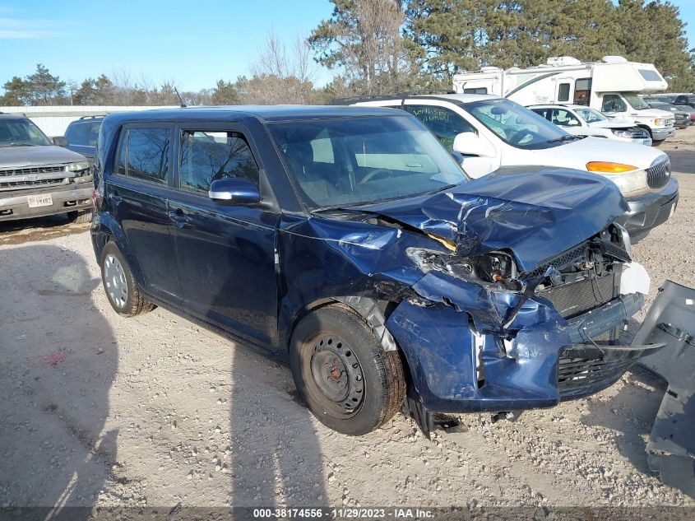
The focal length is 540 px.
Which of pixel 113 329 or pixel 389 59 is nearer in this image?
pixel 113 329

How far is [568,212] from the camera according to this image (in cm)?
294

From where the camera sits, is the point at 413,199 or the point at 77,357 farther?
the point at 77,357

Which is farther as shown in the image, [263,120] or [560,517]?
[263,120]

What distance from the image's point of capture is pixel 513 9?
1344 inches

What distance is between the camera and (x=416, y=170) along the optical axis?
402 centimetres

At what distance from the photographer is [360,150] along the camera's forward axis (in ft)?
12.7

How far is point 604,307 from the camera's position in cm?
319

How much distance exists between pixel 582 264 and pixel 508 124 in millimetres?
4298

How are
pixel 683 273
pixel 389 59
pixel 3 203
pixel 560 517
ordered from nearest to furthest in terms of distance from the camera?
pixel 560 517
pixel 683 273
pixel 3 203
pixel 389 59

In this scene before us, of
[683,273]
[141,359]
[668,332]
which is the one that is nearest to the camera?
[668,332]

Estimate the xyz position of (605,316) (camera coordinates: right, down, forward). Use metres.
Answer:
(1.49, 0.32, 3.12)

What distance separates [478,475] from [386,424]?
0.67 m

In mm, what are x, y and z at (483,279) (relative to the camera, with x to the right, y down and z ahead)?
(701, 98, 2801)

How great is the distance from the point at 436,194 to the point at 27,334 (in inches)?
159

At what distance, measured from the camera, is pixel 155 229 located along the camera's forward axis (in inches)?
171

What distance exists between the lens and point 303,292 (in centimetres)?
318

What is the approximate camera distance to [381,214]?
3094mm

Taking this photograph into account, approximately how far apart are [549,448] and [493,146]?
449 cm

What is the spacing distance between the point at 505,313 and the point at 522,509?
0.99 m

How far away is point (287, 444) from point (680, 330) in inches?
100

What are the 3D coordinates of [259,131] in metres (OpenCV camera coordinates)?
(-0.57, -0.84, 3.54)

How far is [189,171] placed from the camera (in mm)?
4043
